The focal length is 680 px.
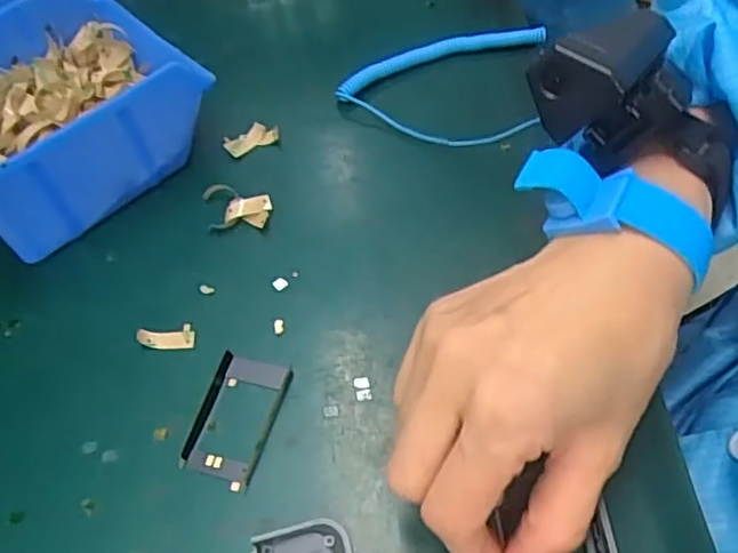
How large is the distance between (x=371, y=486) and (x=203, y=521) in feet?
0.22

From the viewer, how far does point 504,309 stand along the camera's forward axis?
0.22 metres

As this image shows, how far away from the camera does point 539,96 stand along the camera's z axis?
0.24 meters

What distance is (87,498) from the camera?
0.27m

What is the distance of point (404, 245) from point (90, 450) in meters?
0.17

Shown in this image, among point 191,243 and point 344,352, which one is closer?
point 344,352

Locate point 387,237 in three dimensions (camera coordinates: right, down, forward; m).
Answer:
(0.009, -0.020, 0.336)

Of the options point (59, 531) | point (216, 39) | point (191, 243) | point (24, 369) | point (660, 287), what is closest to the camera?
point (660, 287)

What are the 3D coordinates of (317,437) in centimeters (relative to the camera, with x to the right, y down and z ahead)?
(-2.1, 6.6, 28.0)

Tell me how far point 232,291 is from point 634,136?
0.19 m

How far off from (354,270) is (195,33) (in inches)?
8.75

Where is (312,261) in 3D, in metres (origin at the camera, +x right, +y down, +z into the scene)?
(-0.028, -0.008, 0.331)

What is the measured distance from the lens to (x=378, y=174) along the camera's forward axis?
0.36 meters

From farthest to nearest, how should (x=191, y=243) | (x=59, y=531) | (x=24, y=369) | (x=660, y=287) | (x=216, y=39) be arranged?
(x=216, y=39), (x=191, y=243), (x=24, y=369), (x=59, y=531), (x=660, y=287)

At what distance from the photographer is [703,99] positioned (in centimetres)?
26.2

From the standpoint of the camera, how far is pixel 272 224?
34.7 centimetres

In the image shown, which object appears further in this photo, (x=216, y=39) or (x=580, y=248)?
(x=216, y=39)

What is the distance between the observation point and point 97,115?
31.2 cm

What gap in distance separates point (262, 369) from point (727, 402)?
25.7 cm

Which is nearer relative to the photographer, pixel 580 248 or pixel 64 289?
pixel 580 248

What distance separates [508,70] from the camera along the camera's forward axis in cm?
40.6

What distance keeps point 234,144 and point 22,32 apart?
0.465 feet

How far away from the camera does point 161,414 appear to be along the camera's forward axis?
11.42 inches
